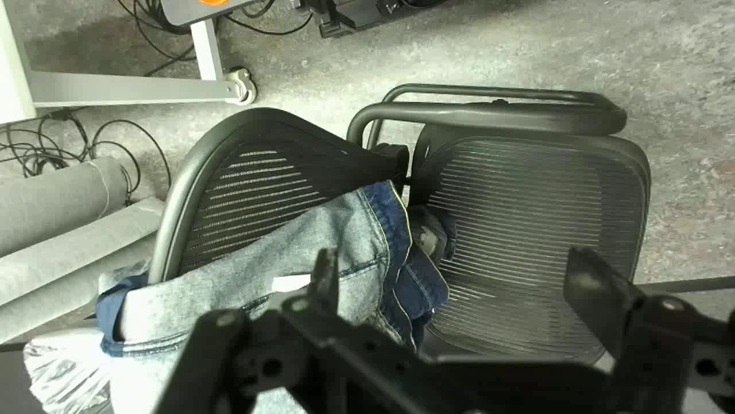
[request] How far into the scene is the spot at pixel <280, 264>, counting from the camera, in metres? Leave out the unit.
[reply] 0.491
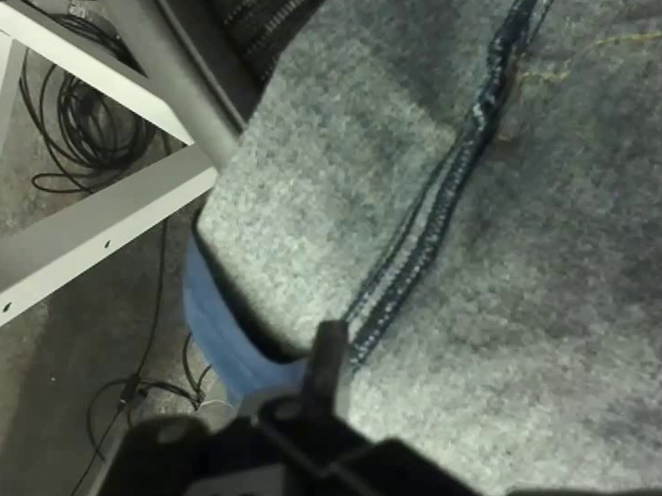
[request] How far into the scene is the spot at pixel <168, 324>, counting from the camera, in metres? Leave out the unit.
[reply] 1.557
